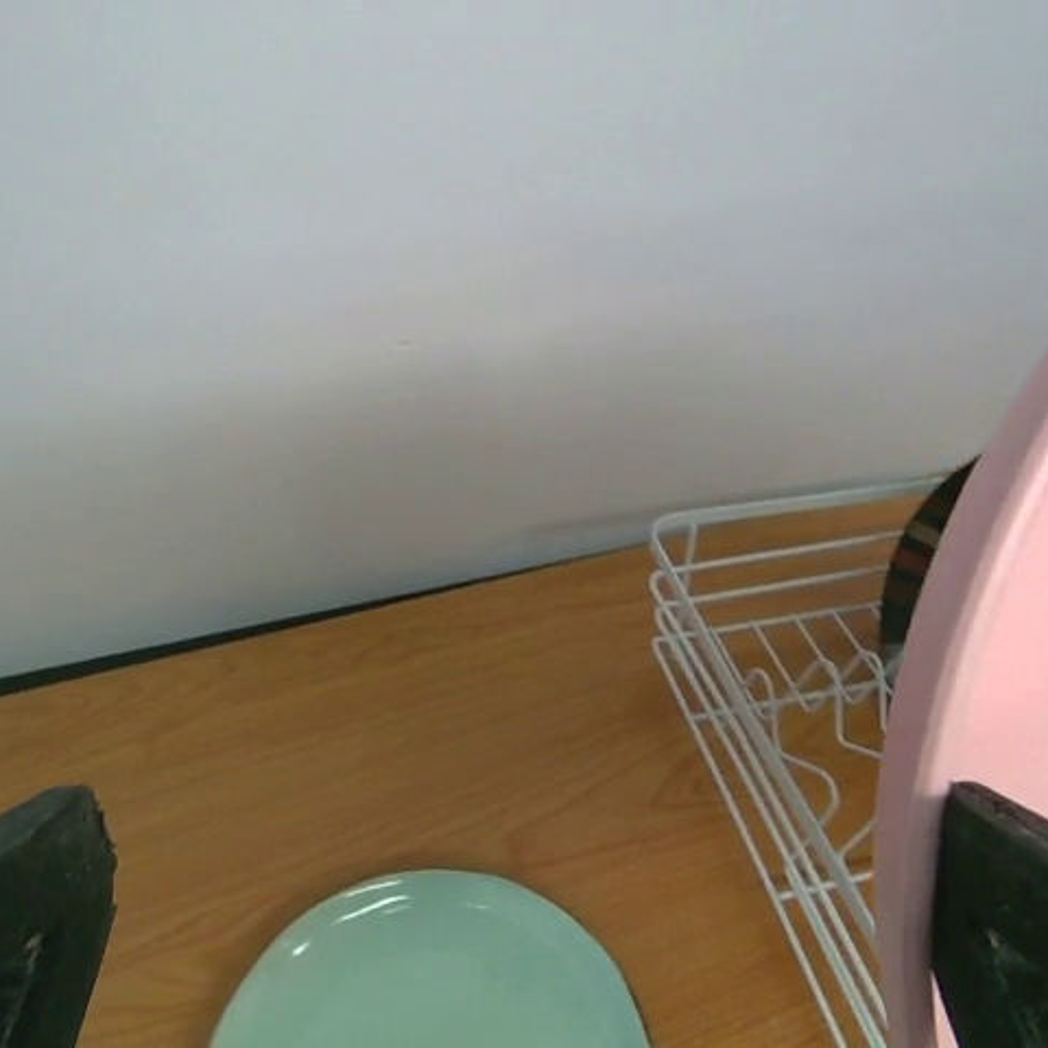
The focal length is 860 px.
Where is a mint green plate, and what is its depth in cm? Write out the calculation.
Pixel: (426, 959)
Edge pixels: (260, 959), (610, 959)
Size in the image = 610 - 260 = 350 px
True size ≈ 16.5 cm
Depth = focal length × true size / size in the image = 860 × 16.5 / 350 = 40.5 cm
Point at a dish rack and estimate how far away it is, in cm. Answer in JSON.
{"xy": [767, 623], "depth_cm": 60.1}
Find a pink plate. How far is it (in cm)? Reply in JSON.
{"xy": [1042, 688], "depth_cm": 10.7}
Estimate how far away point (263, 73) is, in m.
0.374
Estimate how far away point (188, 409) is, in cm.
47.2
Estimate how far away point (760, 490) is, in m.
0.683
